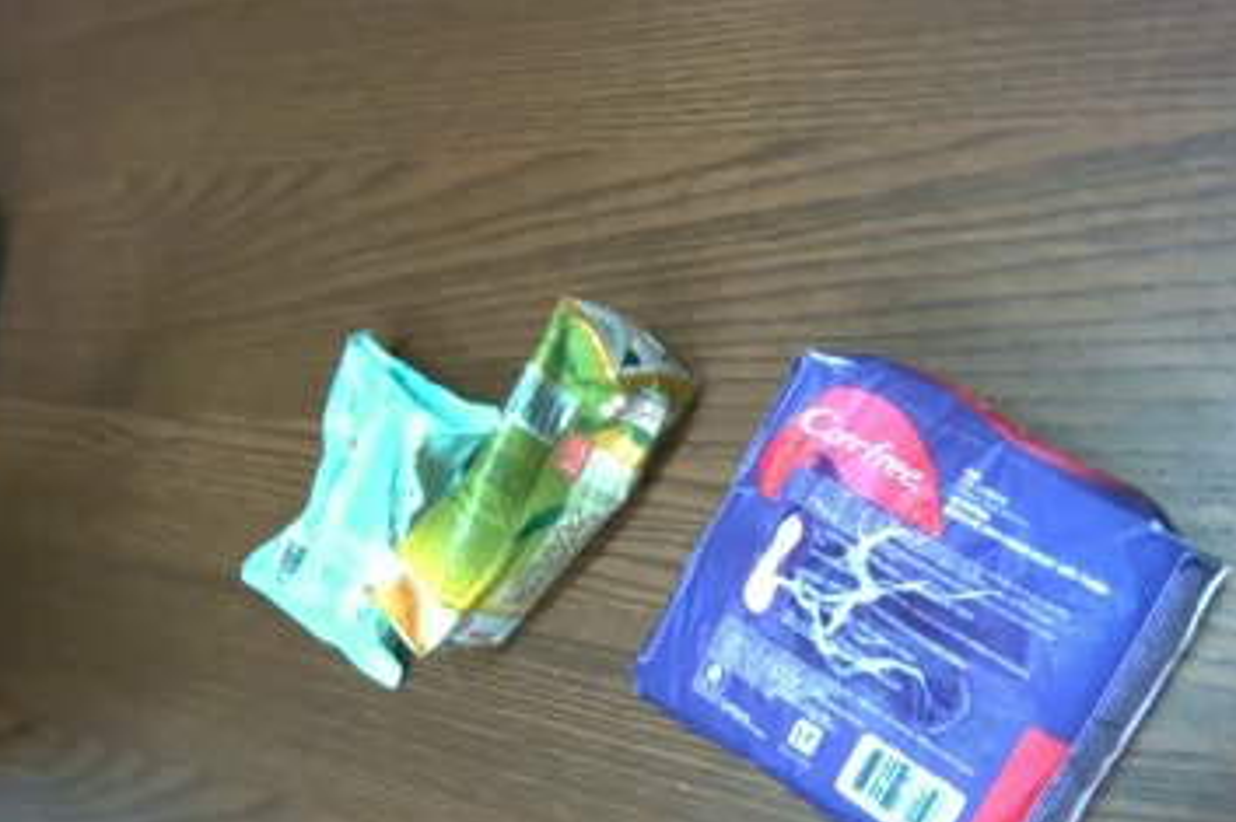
true width of the purple packet (cm):
13.0
